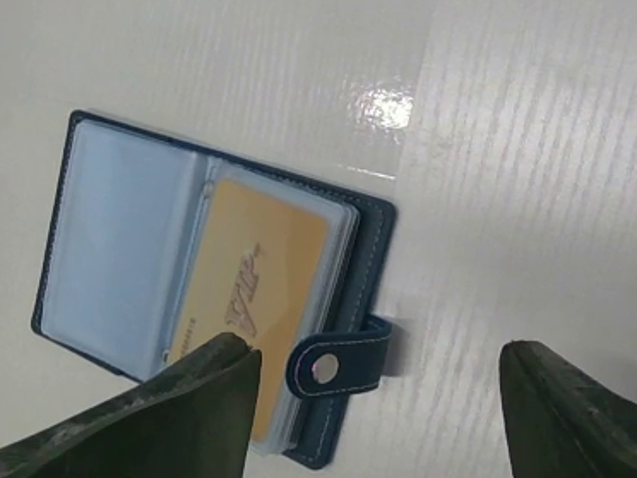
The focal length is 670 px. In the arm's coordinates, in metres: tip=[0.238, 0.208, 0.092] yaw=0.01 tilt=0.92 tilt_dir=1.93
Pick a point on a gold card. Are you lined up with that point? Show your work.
Gold card: pixel (252, 274)
Where the gripper would land, going straight down: (481, 315)
Offset right in the image: about -0.081 m
Offset up in the image: about 0.012 m
Image right, in the arm's axes = (cos(yaw), sin(yaw)) = (cos(0.01), sin(0.01)) = (1.000, 0.010)
Image up, in the arm's axes = (-sin(yaw), cos(yaw)) = (-0.010, 1.000)
Move = offset right * image right + offset up * image up = -0.081 * (1.000, 0.010) + 0.012 * (-0.010, 1.000) = (-0.081, 0.011) m
New position = tip + move = (0.238, 0.208) + (-0.081, 0.011) = (0.157, 0.219) m
Distance to move = sqrt((-0.081)^2 + 0.011^2) = 0.082 m
Lined up (within 0.02 m)? 0.082 >= 0.02, so no
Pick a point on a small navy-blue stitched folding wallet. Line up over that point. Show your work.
Small navy-blue stitched folding wallet: pixel (127, 220)
Where the gripper would land, going straight down: (481, 315)
Offset right in the image: about -0.146 m
Offset up in the image: about 0.032 m
Image right, in the arm's axes = (cos(yaw), sin(yaw)) = (cos(0.01), sin(0.01)) = (1.000, 0.010)
Image up, in the arm's axes = (-sin(yaw), cos(yaw)) = (-0.010, 1.000)
Move = offset right * image right + offset up * image up = -0.146 * (1.000, 0.010) + 0.032 * (-0.010, 1.000) = (-0.146, 0.031) m
New position = tip + move = (0.238, 0.208) + (-0.146, 0.031) = (0.092, 0.239) m
Distance to move = sqrt((-0.146)^2 + 0.031^2) = 0.149 m
Lined up before the move (within 0.02 m)? 0.149 >= 0.02, so no
